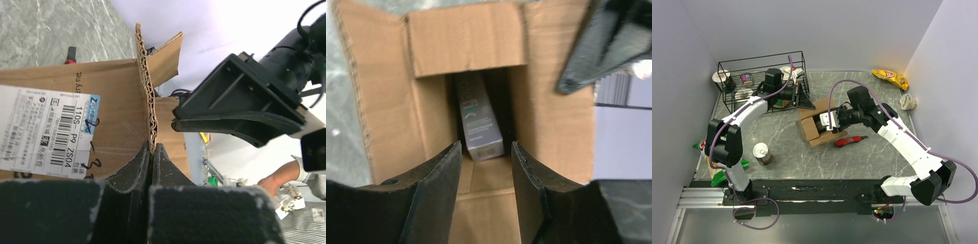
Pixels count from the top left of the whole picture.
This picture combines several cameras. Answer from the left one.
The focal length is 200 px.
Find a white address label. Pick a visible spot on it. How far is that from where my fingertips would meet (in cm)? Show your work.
Where the fingertips would meet: pixel (154, 147), depth ≈ 14.9 cm
White address label: pixel (45, 133), depth ≈ 17.1 cm
Forward = object depth - fingertip depth = 17.1 - 14.9 = 2.2 cm
Right of the fingertips ≈ -9.4 cm
Down from the fingertips ≈ -0.9 cm
Total distance = √(forward² + right² + down²) = √(2.2² + (-9.4)² + (-0.9)²) = 9.7 cm
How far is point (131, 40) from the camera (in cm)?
64.3
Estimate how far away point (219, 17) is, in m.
0.645
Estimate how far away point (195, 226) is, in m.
0.030
